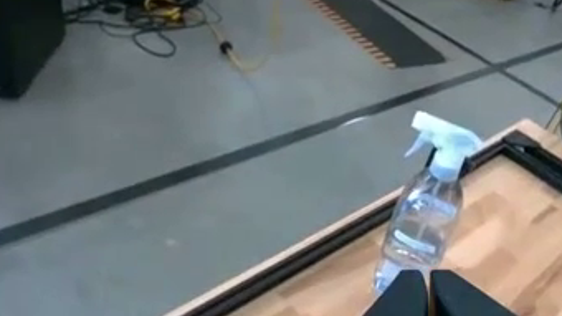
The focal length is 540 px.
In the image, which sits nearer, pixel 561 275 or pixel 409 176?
pixel 561 275

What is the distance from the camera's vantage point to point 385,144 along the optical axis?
2.545 metres

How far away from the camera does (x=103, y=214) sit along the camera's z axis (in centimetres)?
196.9

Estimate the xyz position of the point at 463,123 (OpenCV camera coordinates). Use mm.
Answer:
(987, -193, 2801)

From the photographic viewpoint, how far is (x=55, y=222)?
1.911 meters

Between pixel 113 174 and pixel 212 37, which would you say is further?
pixel 212 37

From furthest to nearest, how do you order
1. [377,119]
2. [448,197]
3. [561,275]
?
[377,119] → [561,275] → [448,197]

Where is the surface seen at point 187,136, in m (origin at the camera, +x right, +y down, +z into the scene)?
(-0.379, -0.086, 2.384)

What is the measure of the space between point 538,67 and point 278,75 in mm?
1870

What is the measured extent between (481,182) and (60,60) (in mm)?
2310

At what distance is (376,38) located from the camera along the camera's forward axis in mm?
3457

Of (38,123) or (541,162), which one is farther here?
(38,123)

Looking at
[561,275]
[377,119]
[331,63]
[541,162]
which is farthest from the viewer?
[331,63]

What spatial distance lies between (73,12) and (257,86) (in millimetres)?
1031

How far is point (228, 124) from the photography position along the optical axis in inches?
98.17

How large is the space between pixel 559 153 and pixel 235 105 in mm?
1803

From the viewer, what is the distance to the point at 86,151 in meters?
2.223

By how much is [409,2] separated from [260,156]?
7.722 ft

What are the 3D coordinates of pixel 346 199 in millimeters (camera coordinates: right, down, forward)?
(271, 169, 2181)

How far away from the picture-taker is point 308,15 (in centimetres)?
357.5

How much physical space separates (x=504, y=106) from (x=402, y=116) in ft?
2.410

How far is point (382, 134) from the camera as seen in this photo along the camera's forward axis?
2.603m

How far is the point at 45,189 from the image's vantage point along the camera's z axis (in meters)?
2.037
